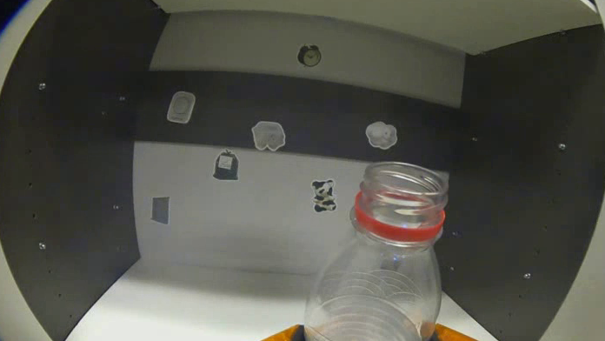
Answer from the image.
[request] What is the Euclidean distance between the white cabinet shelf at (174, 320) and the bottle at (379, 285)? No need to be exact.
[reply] Best guess: 11 inches.
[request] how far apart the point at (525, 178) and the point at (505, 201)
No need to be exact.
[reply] It comes to 2 inches.
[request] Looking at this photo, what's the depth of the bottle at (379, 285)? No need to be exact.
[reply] Somewhere near 4 inches.
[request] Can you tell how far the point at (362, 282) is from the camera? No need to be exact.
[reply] 4 inches or so.
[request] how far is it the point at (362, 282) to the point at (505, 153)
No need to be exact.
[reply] 12 inches
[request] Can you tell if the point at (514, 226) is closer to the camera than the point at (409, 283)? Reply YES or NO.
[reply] NO
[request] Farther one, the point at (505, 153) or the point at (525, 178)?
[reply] The point at (505, 153) lies farther out.
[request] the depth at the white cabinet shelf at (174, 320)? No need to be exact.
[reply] It's about 10 inches away.
